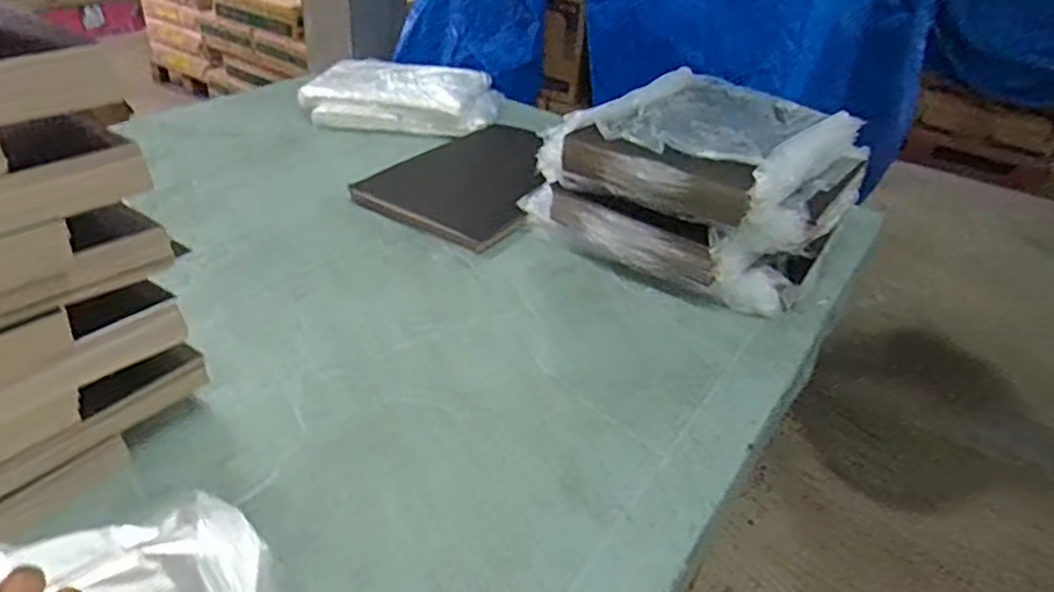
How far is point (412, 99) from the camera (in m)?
1.28
